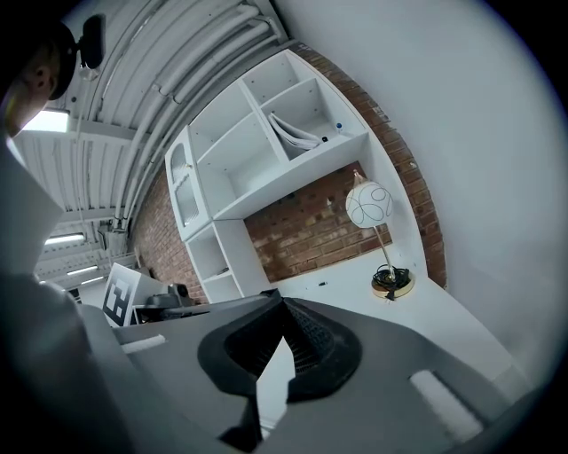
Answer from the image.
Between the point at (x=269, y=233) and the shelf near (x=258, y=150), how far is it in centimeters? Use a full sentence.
Going straight from the shelf near (x=258, y=150) to the point at (x=269, y=233) covers 50.0 cm.
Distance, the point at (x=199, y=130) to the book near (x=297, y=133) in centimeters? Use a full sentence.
Between the point at (x=199, y=130) and the book near (x=297, y=133), the distance is 70.0 cm.
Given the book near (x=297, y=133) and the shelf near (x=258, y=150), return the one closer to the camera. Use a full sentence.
Of the book near (x=297, y=133) and the shelf near (x=258, y=150), the shallower in depth is the book.
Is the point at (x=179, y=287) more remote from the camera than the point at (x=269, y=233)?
no
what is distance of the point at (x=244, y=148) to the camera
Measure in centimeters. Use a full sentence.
From where the picture was taken, the point at (x=244, y=148) is about 64.0 cm away.
